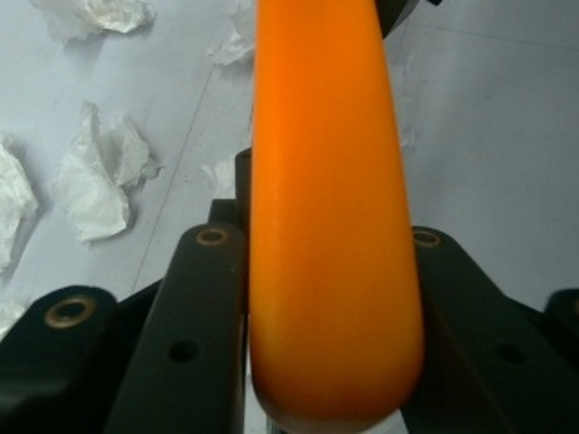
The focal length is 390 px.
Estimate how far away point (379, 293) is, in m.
0.067
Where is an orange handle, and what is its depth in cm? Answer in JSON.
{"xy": [337, 339], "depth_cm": 6.5}
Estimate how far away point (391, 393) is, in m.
0.064
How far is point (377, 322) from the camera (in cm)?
6.6
